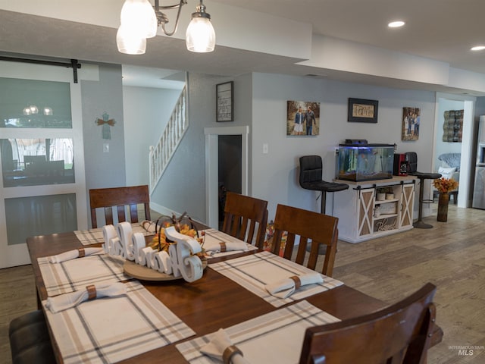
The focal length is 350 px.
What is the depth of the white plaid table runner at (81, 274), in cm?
147.9
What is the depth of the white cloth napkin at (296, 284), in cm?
131.4
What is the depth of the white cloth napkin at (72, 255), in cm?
163.4
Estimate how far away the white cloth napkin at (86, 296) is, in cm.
122.1
